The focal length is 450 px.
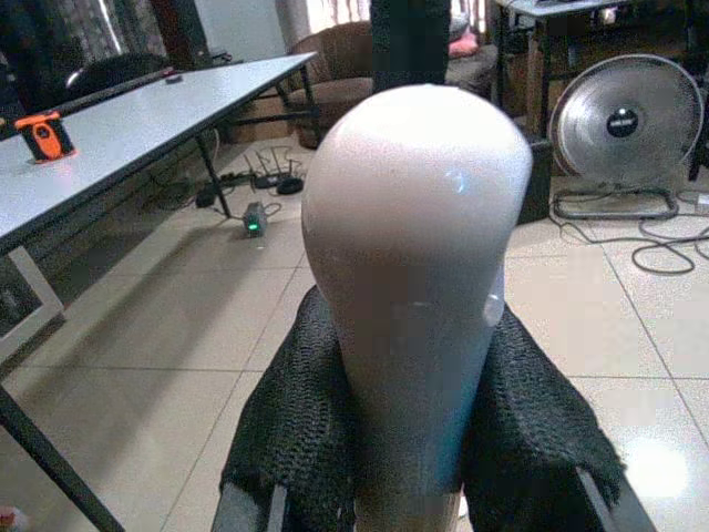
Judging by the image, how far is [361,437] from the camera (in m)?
0.064

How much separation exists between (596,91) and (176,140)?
4.099 feet

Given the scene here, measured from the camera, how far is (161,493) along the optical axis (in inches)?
36.44

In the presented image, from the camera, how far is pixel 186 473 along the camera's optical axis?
0.951 m

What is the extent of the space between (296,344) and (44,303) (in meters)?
1.738

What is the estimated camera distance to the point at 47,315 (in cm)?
148.2

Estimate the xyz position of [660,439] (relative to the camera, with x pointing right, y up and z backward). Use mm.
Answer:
(562, -321, -840)

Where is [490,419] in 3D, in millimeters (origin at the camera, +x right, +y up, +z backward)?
(18, -21, -62)

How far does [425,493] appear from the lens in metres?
0.071

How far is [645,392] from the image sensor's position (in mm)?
920

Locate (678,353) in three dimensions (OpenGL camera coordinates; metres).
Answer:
(0.697, -0.188, -0.983)

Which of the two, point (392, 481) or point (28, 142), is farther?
point (28, 142)

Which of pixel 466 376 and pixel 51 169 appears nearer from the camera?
pixel 466 376

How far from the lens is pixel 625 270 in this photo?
1238mm

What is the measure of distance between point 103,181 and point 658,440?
1.067 meters

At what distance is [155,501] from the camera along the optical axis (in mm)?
914

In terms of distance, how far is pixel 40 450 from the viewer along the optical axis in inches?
25.60

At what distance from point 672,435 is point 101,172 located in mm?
1114

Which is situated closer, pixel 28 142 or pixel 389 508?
pixel 389 508
